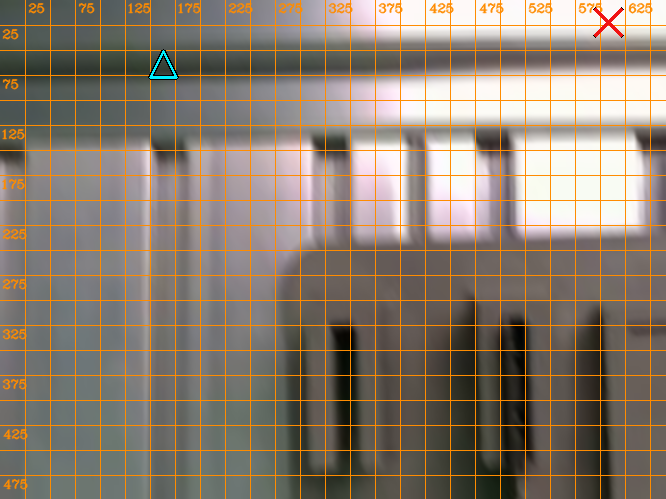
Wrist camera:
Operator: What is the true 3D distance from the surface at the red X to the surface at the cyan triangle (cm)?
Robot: 11.1 centimetres
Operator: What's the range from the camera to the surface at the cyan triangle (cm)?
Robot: 24.2 centimetres
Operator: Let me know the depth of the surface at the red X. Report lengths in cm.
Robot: 22.2 centimetres
